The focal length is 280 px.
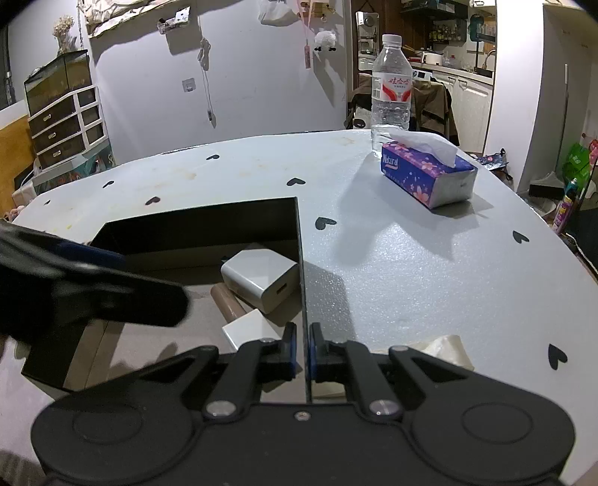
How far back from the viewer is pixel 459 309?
0.692ft

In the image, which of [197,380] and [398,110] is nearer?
[197,380]

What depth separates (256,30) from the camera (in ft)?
2.639

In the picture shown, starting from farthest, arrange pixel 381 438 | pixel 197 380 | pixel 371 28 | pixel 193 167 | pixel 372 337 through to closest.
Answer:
pixel 371 28, pixel 193 167, pixel 372 337, pixel 197 380, pixel 381 438

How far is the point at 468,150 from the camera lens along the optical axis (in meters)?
1.686

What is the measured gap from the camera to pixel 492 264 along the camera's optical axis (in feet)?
0.812

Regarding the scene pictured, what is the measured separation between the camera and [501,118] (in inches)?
49.03

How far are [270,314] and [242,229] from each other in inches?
3.13

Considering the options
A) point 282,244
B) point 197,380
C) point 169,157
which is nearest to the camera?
point 197,380

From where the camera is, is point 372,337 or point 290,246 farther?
point 290,246

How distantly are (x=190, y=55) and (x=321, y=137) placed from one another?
31.96 inches

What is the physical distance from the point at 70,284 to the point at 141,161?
64.3cm

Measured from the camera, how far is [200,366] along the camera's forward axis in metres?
0.070

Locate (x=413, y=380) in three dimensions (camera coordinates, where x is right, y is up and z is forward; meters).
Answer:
(0.029, -0.032, 0.065)

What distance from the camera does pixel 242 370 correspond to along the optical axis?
7.0 centimetres

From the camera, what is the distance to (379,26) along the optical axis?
2.199 metres

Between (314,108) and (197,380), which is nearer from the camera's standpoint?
(197,380)

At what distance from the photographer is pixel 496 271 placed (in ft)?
0.784

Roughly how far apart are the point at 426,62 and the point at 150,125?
2416 mm

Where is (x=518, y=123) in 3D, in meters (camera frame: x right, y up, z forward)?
(1.232, 0.783, 1.102)

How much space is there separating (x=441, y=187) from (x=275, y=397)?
291 millimetres

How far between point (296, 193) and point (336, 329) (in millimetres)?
219

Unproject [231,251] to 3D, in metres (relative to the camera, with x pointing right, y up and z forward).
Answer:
(-0.069, 0.007, 0.255)
